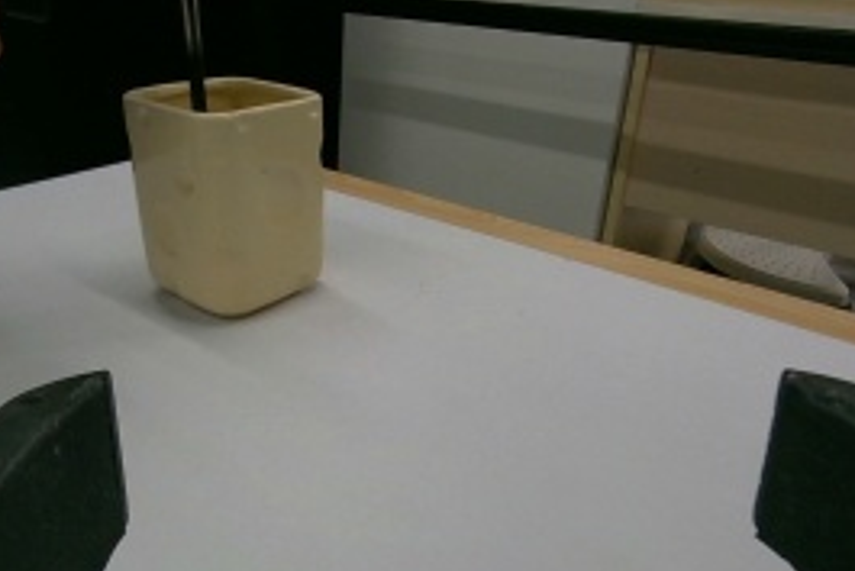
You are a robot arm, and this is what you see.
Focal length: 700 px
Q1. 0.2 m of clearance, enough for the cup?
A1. yep

